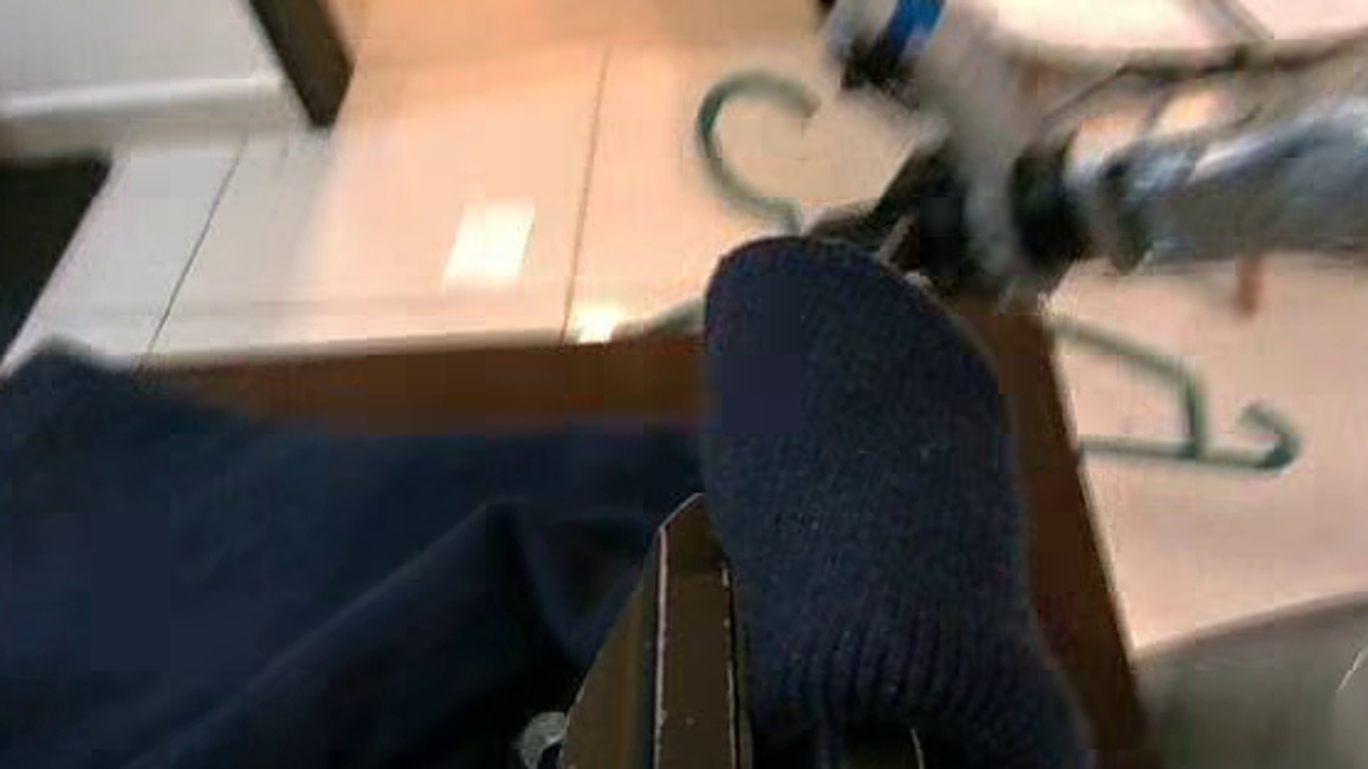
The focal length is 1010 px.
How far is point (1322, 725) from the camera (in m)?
0.358
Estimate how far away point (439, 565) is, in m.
0.209
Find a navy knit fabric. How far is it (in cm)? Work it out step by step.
Position in the image: (868, 467)
Endpoints: (737, 600), (1024, 528)
Apparent size = √((1024 − 737)² + (600 − 528)²) = 296 px
Real size ≈ 2.4 cm
Distance = focal length × real size ÷ apparent size = 1010 × 2.4 ÷ 296 = 8.2 cm
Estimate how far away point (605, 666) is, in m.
0.077
